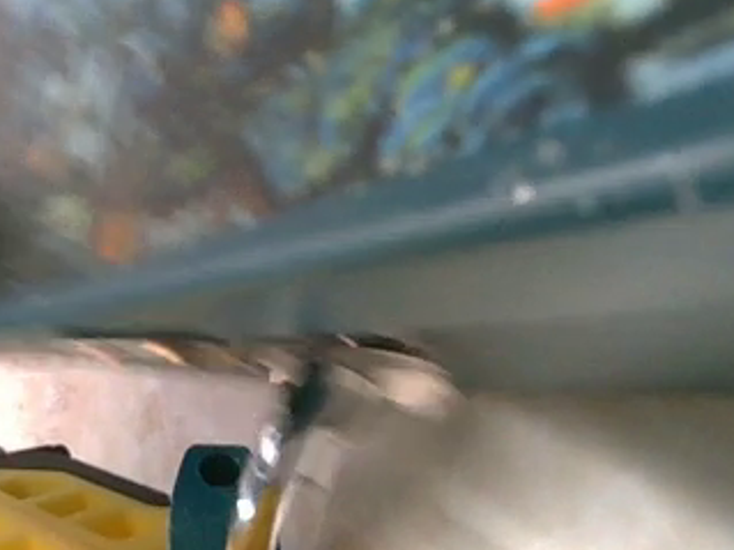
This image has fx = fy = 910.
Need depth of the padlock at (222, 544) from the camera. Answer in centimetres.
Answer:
Around 9.1 cm.
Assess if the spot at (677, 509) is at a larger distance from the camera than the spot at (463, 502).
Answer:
No.
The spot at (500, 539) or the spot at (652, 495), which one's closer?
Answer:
The spot at (652, 495).
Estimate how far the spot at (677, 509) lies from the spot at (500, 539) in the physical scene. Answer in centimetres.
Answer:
Around 3.1 cm.
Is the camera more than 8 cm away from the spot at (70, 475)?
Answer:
Yes.
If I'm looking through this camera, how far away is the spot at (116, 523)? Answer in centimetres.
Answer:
Around 13.7 cm.
